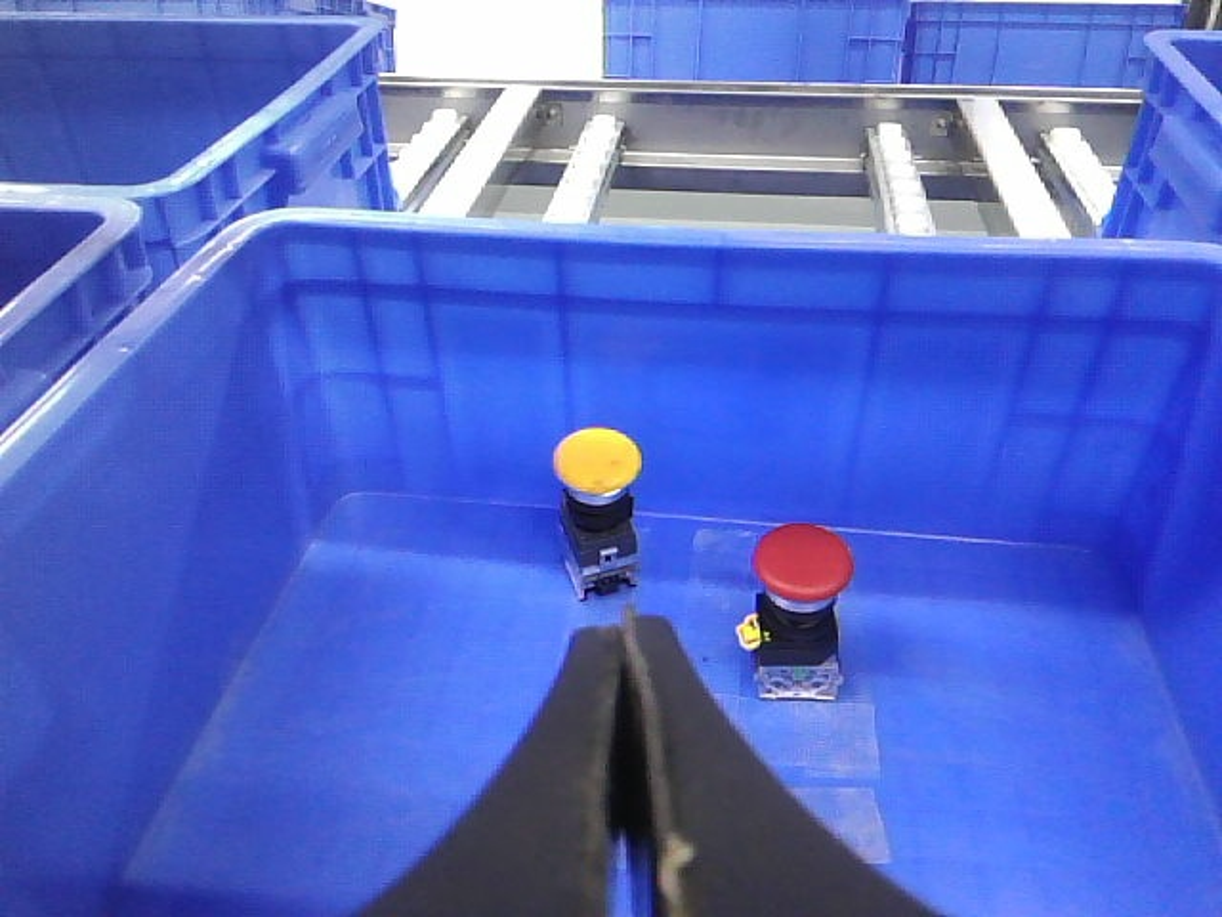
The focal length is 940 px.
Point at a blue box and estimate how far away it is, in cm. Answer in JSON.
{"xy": [659, 39], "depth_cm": 137.2}
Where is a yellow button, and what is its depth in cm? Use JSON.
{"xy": [596, 459], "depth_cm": 41.3}
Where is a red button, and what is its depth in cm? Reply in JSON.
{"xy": [804, 562], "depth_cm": 36.6}
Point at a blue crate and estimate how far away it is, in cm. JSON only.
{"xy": [1041, 42], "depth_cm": 158.4}
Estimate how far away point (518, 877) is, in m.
0.065
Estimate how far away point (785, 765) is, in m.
0.383
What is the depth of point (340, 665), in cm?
42.7
